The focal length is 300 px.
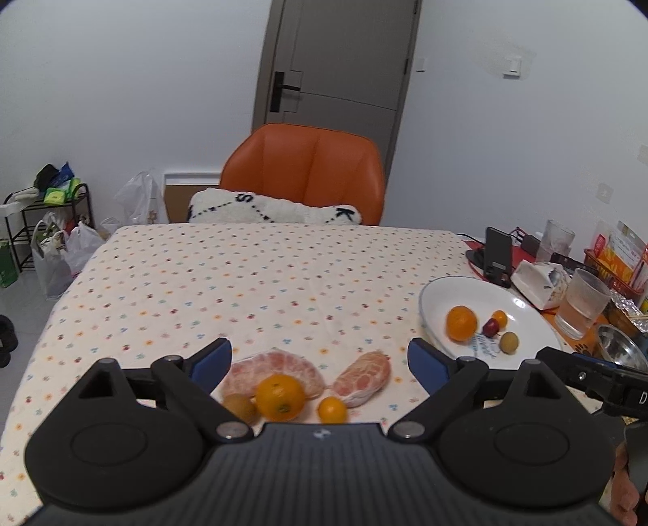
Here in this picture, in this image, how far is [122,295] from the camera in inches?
12.15

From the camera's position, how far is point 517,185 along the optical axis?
3.063ft

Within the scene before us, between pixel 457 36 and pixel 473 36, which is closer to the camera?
pixel 473 36

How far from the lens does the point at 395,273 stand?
45.4 cm

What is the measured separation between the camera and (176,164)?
1.494 metres

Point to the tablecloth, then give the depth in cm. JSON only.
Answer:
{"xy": [251, 283], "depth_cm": 37.8}

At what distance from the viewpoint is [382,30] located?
52.59 inches

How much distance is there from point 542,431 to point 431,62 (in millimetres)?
1826

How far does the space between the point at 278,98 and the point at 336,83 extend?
0.343m

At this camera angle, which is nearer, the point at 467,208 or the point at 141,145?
the point at 467,208

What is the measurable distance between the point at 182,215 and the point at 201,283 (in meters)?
1.388

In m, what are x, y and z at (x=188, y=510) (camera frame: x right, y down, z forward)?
(-0.022, 0.040, 0.035)

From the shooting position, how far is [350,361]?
0.957 ft

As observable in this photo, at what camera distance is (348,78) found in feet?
4.837

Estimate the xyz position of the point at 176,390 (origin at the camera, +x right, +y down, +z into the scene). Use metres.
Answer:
(-0.041, 0.034, 0.073)

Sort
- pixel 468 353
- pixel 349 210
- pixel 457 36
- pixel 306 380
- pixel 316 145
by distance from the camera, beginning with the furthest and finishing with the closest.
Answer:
1. pixel 457 36
2. pixel 316 145
3. pixel 349 210
4. pixel 468 353
5. pixel 306 380

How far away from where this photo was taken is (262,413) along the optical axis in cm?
20.7

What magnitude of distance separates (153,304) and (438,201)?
1401 mm
